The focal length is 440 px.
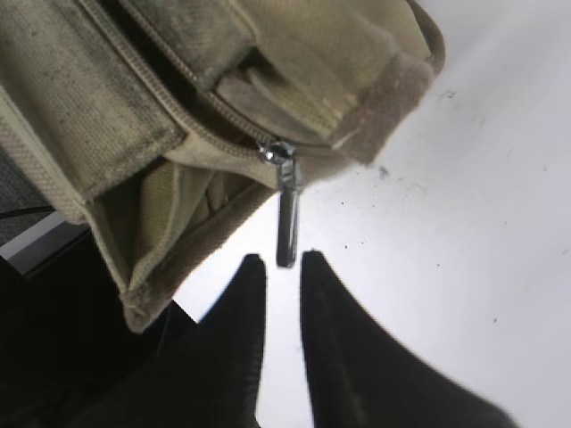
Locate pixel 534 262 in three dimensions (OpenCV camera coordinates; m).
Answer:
(0.161, 0.042, 0.287)

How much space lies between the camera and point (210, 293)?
1.141ft

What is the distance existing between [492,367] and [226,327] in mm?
288

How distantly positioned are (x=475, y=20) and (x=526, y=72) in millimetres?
44

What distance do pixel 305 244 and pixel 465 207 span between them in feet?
0.369

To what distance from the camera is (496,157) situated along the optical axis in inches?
11.02

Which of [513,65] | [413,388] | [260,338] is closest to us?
[413,388]

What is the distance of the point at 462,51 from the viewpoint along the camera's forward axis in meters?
0.273

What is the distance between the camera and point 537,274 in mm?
288

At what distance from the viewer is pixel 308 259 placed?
0.112m

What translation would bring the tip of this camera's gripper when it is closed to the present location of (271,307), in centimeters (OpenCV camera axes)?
(-1.1, 5.8, 21.4)

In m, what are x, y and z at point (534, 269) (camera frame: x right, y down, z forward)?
(0.161, 0.047, 0.288)

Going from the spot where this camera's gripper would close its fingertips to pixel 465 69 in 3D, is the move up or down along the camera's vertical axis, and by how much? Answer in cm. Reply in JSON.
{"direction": "up", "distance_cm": 10.6}

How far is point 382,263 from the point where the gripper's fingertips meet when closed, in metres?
0.204

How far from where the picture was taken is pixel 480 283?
0.977ft

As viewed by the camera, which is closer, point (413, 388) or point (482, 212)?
point (413, 388)

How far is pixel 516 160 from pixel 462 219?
4.9cm

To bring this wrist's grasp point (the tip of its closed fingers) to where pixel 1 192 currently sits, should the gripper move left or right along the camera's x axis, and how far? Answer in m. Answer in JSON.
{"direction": "left", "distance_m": 0.650}

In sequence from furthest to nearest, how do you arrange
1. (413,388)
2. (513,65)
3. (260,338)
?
(513,65) → (260,338) → (413,388)

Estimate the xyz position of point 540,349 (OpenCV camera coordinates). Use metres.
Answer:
(0.170, 0.102, 0.297)

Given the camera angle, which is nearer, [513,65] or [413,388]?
[413,388]

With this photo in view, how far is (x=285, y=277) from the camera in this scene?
12.93 inches

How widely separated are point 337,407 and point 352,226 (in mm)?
254

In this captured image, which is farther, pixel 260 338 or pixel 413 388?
pixel 260 338

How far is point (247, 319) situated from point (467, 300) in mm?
258

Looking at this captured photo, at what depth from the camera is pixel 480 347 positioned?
306 millimetres

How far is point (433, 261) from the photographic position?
0.303 m
